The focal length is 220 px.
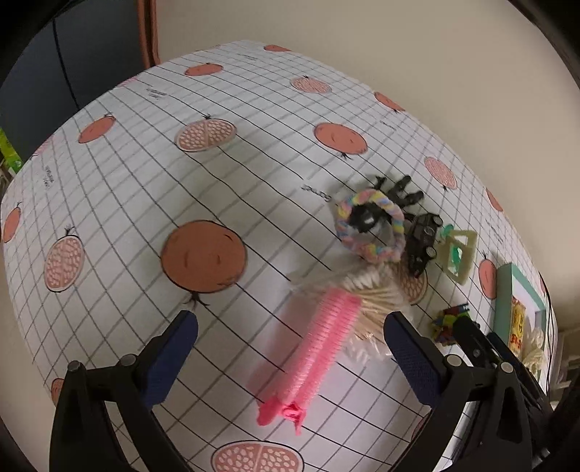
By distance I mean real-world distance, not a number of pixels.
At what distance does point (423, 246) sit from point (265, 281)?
5.53 inches

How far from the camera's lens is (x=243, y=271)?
0.17m

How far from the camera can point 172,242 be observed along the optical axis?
0.17m

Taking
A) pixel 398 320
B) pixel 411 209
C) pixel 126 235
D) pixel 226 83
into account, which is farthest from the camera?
pixel 226 83

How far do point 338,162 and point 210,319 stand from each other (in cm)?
20.3

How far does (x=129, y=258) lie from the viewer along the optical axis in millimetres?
153

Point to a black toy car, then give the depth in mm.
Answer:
(422, 240), 177 mm

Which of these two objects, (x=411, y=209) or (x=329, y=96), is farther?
(x=329, y=96)

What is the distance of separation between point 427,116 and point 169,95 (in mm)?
461

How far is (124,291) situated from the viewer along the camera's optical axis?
14.3 centimetres

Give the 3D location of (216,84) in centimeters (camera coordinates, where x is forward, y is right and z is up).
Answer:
(26.3, -11.2, 25.7)

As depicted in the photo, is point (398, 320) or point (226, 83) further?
point (226, 83)

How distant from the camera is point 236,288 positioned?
0.16m

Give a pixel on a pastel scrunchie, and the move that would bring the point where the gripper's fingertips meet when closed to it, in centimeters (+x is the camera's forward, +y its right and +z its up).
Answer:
(366, 225), offset (5.2, 6.7, 5.5)

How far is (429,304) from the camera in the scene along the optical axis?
18.6 cm

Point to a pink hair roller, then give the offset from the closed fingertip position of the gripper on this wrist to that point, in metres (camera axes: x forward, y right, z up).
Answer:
[319,349], offset (-0.012, 0.018, -0.022)

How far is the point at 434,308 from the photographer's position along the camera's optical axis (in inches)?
7.29

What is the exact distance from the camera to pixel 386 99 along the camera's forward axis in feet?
1.07

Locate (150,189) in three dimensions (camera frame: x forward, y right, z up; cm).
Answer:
(17.9, -13.3, 5.8)

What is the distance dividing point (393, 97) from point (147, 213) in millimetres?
459
